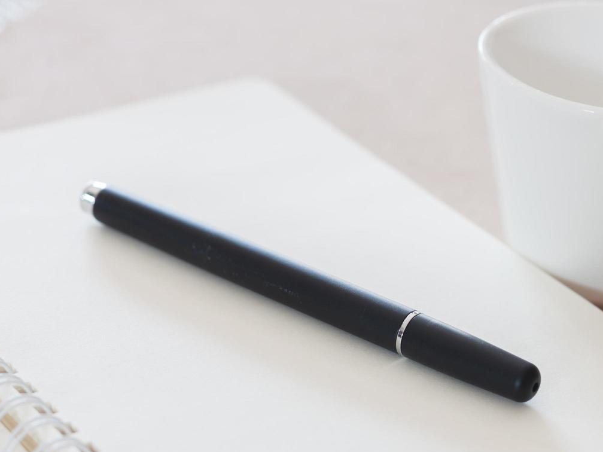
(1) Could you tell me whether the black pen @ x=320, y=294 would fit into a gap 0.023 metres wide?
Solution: Yes
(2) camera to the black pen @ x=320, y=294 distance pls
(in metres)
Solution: 0.357 metres
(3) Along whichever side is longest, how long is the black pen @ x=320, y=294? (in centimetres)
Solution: 13.0 centimetres
